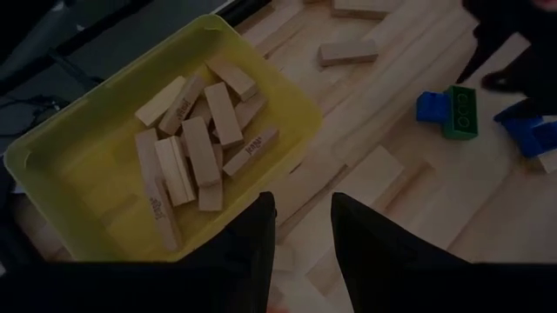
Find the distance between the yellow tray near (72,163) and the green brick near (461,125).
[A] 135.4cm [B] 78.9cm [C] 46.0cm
[C]

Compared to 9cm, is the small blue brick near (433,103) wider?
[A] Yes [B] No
[B]

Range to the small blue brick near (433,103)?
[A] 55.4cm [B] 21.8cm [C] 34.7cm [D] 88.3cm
[C]

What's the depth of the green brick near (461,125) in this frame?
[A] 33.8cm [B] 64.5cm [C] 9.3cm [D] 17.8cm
[A]

